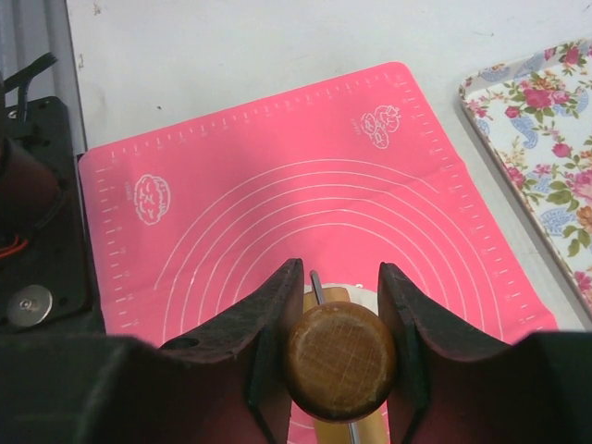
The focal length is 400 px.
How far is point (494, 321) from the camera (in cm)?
29.2
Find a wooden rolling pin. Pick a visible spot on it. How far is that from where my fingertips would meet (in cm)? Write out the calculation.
Where the fingertips would meet: at (340, 270), depth ≈ 14.9 cm
Wooden rolling pin: at (341, 346), depth ≈ 9.3 cm
Ahead = object depth - fingertip depth = 9.3 - 14.9 = -5.6 cm
Right of the fingertips ≈ 0.1 cm
Down from the fingertips ≈ 1.1 cm
Distance = √(ahead² + right² + down²) = √((-5.6)² + 0.1² + 1.1²) = 5.7 cm
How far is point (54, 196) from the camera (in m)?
0.30
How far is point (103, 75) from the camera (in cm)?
37.4
